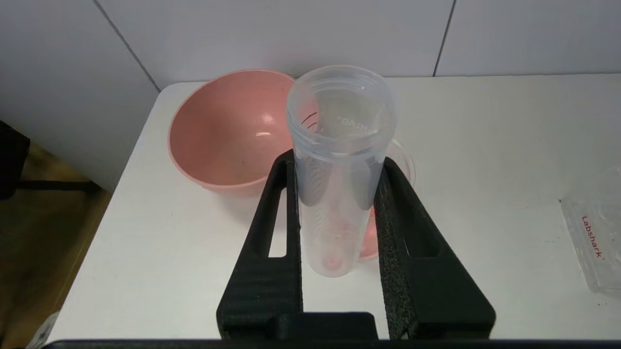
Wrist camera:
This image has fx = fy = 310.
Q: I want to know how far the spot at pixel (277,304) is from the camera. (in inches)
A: 2.7
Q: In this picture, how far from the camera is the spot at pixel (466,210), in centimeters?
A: 32.0
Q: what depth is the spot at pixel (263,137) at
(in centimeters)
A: 38.4
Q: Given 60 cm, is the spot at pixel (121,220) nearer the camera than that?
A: yes
